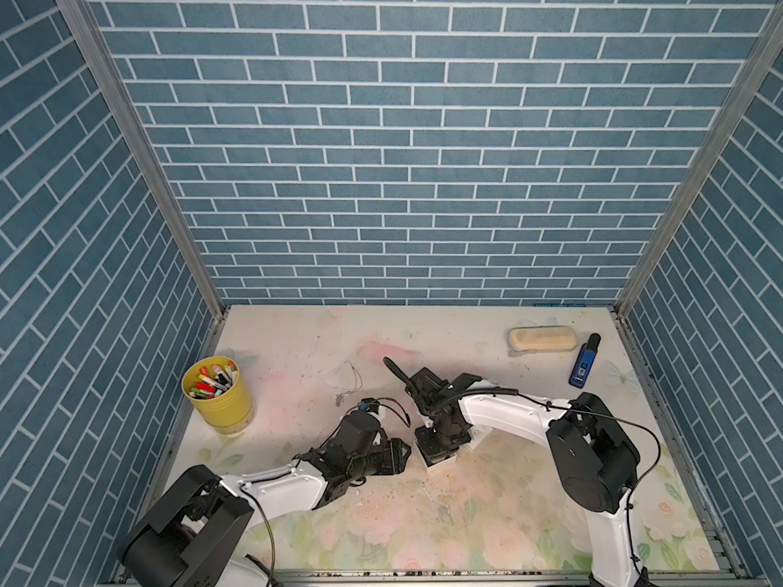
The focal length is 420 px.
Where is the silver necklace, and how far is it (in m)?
(339, 399), 1.036 m
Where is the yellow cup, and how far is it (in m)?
(231, 411), 0.895 m
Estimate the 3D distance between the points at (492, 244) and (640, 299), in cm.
47.5
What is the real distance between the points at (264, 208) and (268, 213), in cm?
1.6
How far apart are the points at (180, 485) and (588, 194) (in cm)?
100.6
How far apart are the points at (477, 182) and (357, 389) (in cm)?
56.7
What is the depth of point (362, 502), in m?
0.878
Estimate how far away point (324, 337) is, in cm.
116.5
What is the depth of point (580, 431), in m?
0.584
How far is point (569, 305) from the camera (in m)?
1.286
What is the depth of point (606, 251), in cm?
113.5
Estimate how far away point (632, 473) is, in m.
0.556
